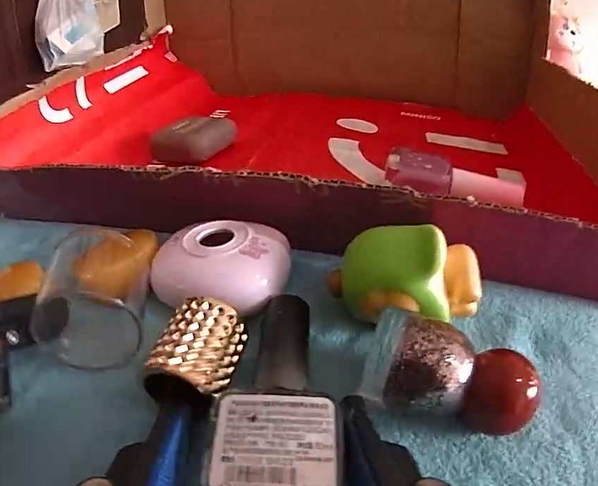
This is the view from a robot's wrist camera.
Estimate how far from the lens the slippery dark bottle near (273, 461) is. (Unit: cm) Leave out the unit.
8.9

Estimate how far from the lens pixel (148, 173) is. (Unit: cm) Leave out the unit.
16.8

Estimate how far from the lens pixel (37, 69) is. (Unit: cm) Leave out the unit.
90.2

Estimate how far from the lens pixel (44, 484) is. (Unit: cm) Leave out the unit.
9.3

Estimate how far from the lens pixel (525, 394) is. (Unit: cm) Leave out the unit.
10.2

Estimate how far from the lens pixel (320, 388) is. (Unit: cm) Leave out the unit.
12.9

